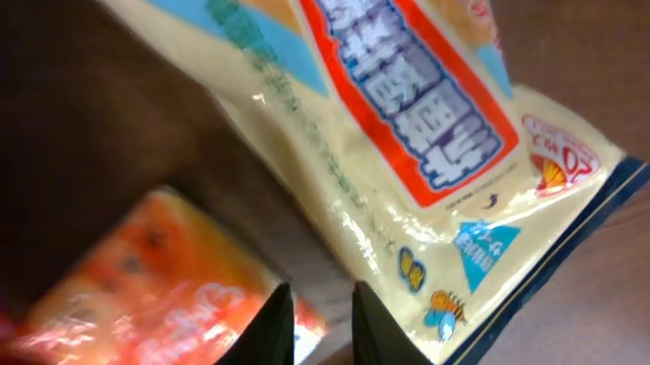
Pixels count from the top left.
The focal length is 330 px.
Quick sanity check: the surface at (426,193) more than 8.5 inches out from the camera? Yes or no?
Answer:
No
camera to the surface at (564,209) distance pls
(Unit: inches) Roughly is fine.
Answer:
5 inches
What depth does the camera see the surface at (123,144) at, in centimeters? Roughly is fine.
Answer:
11 centimeters
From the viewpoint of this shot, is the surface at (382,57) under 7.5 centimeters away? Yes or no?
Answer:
No
